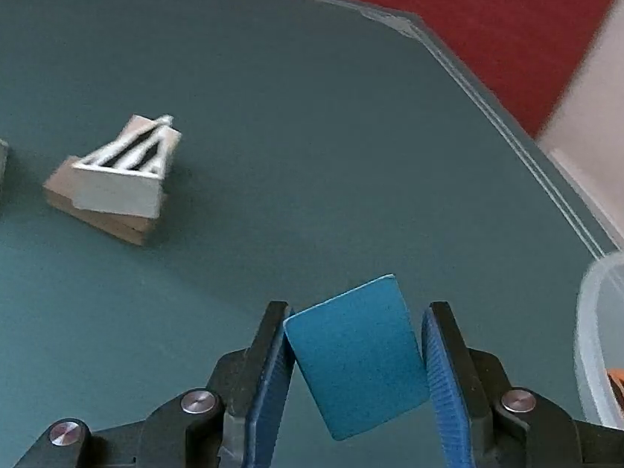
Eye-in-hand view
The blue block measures 2.8 cm across.
